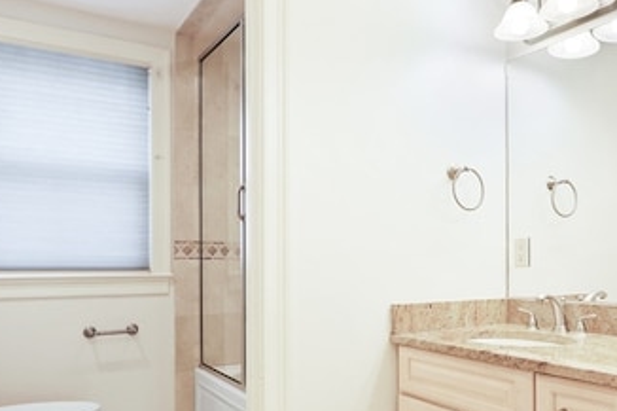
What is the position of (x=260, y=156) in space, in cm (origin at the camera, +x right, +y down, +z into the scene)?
(-14, -14, 182)

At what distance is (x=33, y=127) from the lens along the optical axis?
3.21 m

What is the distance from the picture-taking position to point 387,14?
205 centimetres

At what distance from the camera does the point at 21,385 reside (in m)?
3.04

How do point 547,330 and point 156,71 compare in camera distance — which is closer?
point 547,330

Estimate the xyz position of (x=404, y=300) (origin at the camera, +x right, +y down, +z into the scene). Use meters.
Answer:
(0.34, 0.33, 1.99)

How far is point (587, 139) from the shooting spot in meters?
2.08

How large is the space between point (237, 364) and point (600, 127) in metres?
1.99

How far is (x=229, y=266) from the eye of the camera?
10.5ft

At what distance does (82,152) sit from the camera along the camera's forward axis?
3.30 metres

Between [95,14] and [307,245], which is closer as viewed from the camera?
[307,245]

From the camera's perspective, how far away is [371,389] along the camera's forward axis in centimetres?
193

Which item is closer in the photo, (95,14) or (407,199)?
(407,199)

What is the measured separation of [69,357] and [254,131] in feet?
6.40

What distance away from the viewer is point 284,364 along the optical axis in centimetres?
179

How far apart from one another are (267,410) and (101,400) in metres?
1.76

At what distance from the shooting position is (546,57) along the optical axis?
7.20 feet

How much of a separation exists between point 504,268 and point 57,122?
2.40 m

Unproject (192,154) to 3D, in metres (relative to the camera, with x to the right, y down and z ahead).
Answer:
(-0.64, -0.28, 3.48)

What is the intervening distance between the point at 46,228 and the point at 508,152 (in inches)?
92.2

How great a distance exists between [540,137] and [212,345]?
2.05 meters
